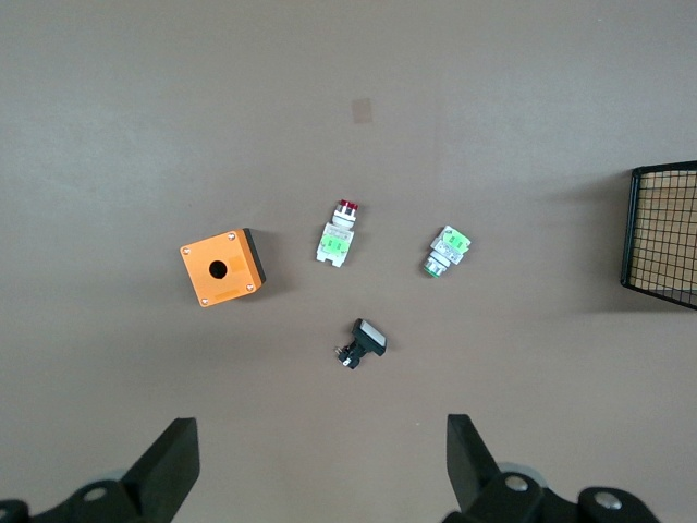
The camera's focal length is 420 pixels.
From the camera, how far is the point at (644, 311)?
That's 583 millimeters.
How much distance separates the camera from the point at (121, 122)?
Roughly 538 millimeters.
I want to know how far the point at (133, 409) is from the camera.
The depth is 607 millimeters.
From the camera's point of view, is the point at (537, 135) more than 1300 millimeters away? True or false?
false
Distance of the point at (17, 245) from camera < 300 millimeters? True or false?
false
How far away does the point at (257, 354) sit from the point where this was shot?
The camera is 593 millimeters from the point at (257, 354).
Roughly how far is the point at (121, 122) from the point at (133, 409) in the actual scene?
Around 398 millimeters.
